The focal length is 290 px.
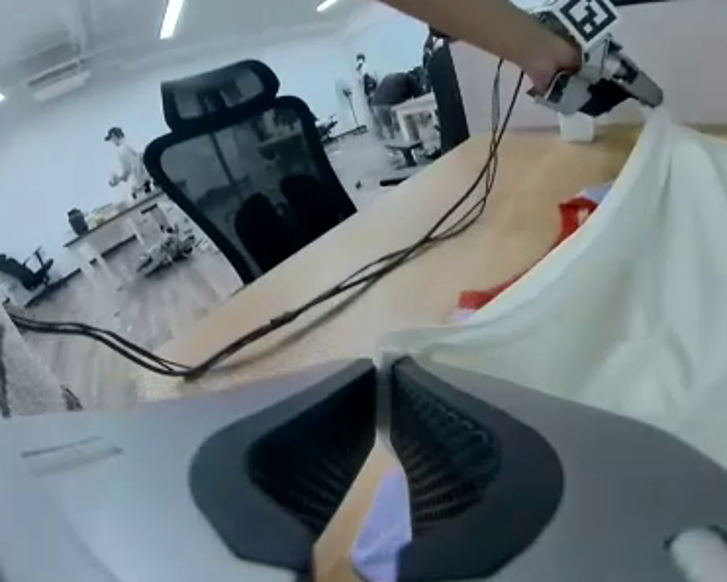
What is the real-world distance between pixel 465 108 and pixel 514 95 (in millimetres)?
140

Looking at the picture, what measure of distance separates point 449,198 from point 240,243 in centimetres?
55.9

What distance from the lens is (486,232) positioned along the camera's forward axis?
0.966 feet

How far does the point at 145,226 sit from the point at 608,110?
4.183 meters

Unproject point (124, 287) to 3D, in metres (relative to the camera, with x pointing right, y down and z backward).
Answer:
(-2.659, 0.088, -2.903)

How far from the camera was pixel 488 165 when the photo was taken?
17.08 inches

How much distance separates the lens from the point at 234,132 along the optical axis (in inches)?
28.11

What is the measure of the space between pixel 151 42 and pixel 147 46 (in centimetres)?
9.5

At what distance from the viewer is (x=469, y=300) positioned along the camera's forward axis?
0.213 meters

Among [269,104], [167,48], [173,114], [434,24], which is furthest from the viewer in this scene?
[167,48]

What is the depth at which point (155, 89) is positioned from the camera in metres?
3.533

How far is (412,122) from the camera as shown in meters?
1.943

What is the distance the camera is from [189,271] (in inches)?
104.93

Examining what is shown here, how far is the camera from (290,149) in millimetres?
812

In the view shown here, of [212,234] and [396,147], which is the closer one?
[212,234]

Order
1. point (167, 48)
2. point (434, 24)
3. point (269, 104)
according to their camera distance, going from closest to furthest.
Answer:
1. point (434, 24)
2. point (269, 104)
3. point (167, 48)

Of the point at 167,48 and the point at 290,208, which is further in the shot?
the point at 167,48

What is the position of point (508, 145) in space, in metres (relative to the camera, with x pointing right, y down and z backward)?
(0.285, -0.274, -0.488)

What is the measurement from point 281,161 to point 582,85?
76.8 centimetres

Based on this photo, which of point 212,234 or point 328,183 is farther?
point 328,183

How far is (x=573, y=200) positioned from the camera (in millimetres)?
264

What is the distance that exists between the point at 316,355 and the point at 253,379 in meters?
0.056

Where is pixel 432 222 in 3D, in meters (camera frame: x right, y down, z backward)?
(0.084, -0.083, -0.350)
